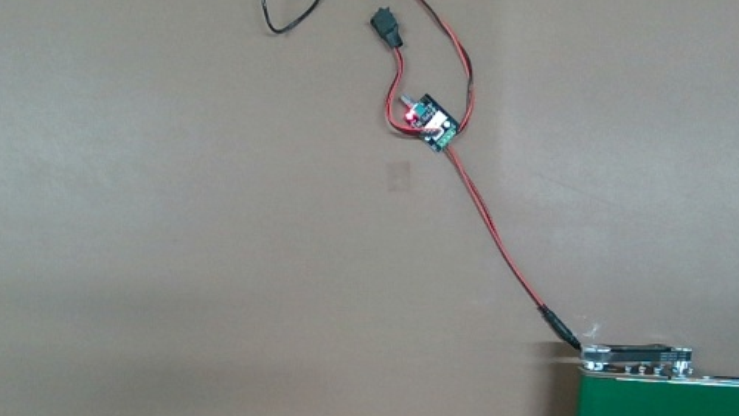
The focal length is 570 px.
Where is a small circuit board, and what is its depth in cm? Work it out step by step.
Pixel: (428, 115)
Edge pixels: (405, 96), (450, 141)
Size in the image = sqrt((450 - 405)^2 + (141 - 96)^2) = 64 px
Real size: about 6.4 cm
Depth = focal length * real size / size in the image = 570 * 6.4 / 64 = 57.0 cm
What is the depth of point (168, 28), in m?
0.56
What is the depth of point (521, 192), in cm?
58.6
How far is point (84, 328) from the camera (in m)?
0.59
